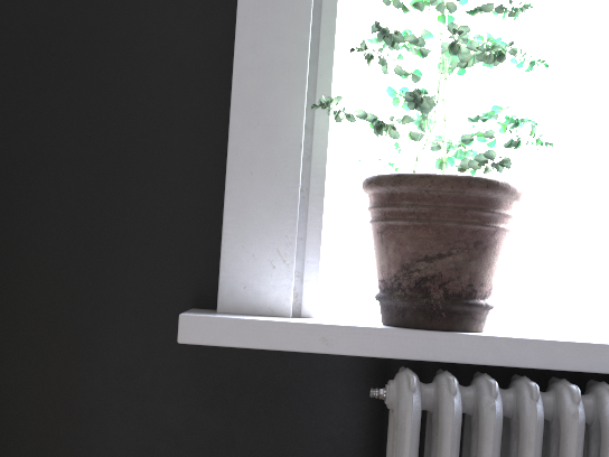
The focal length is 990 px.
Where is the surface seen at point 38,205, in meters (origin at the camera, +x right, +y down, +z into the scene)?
(-0.68, -0.06, 2.50)

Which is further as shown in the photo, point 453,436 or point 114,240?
point 114,240

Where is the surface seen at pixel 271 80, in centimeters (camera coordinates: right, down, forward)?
(-8, -35, 238)

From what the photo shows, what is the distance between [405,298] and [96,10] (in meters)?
1.07

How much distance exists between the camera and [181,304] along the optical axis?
2.49 metres

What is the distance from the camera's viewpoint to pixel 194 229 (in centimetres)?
250

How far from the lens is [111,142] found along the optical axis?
2.51 metres

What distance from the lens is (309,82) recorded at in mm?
2436

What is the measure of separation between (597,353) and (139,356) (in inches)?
43.1

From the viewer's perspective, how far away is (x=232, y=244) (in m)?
2.37

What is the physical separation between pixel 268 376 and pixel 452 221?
2.11 ft

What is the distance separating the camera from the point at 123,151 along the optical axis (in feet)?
8.23

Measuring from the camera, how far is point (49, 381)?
97.5 inches

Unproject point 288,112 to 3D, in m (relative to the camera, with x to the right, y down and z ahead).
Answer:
(-0.04, -0.27, 2.38)

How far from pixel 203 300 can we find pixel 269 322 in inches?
13.6

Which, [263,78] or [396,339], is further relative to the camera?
[263,78]

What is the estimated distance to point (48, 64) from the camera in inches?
98.9

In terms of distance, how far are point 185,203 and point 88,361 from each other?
471 millimetres

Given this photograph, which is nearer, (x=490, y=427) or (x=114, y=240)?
(x=490, y=427)

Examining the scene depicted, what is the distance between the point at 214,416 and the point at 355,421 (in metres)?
0.36

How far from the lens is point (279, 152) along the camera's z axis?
2379 millimetres
